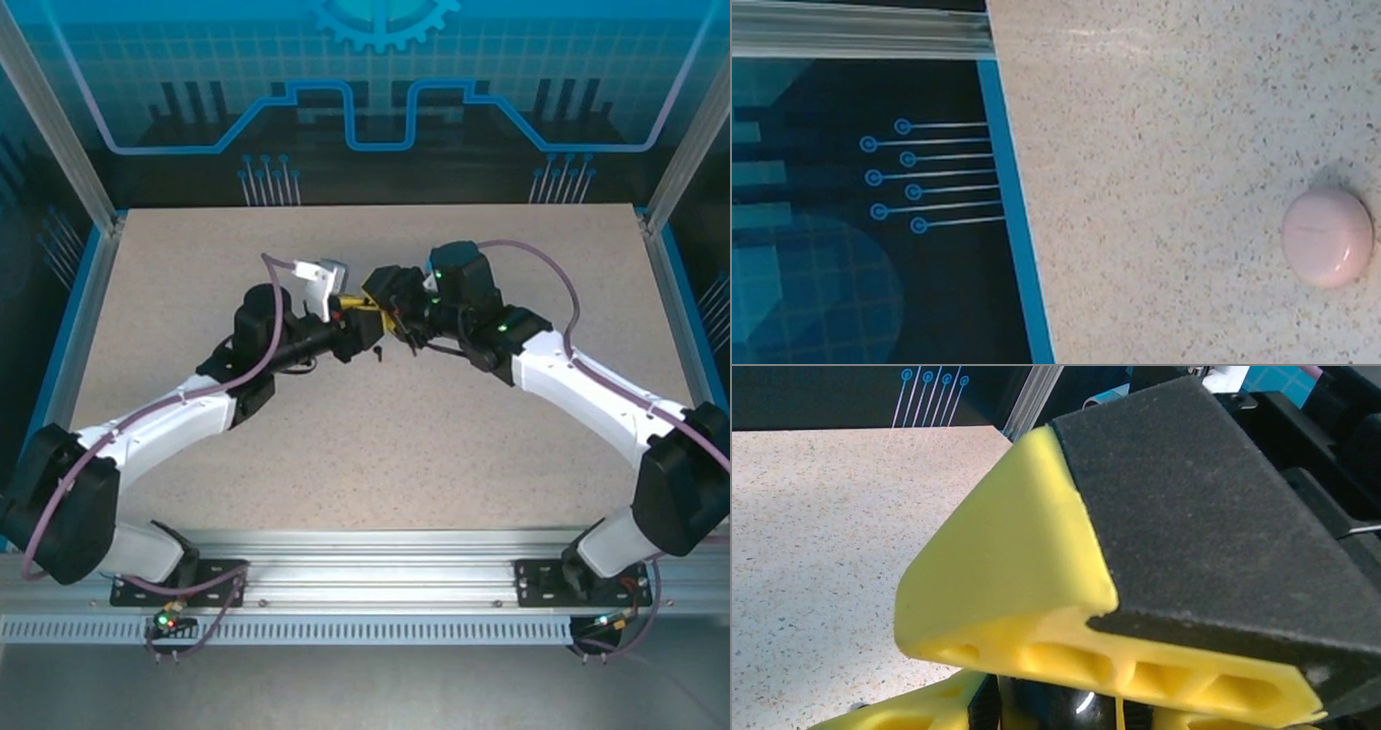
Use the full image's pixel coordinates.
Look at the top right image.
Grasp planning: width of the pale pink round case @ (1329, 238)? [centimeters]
around 4.4 cm
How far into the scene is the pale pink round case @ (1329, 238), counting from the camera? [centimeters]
around 32.8 cm
